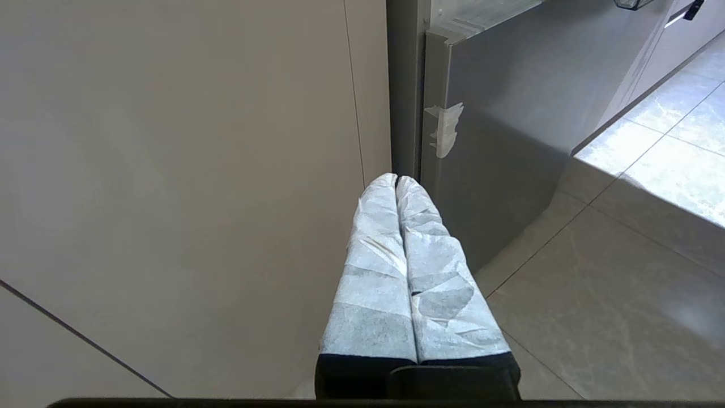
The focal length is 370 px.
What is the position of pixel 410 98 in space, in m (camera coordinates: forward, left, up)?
(0.629, -0.078, 0.188)

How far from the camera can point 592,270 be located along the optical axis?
1204 mm

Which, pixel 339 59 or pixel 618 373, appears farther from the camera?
pixel 618 373

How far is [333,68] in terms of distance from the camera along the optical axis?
52.1 cm

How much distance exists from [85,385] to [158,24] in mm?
532

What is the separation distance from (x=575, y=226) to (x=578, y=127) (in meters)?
0.386

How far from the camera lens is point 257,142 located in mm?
506

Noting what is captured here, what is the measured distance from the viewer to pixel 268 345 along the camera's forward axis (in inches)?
32.17

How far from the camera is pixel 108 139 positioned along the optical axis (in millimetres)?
382

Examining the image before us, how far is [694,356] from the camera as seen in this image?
1028 millimetres

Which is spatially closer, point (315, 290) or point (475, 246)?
point (315, 290)

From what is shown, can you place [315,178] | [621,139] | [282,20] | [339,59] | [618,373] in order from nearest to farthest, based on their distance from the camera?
[282,20] < [339,59] < [315,178] < [618,373] < [621,139]

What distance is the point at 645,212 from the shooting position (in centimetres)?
133.8

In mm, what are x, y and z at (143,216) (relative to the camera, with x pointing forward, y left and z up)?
(457, 277, -10)

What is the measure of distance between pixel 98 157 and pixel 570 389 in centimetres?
117.3

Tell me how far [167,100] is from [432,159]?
0.450 meters

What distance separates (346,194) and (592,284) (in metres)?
0.939

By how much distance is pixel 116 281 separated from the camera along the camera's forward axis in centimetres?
48.3

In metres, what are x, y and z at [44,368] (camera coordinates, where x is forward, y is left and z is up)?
(0.487, 0.428, -0.214)

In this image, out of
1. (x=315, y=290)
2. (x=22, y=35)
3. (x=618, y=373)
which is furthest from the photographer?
(x=618, y=373)

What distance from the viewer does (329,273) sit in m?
0.811

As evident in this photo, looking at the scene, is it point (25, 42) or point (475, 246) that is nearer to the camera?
point (25, 42)

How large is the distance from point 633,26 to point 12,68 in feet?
3.993
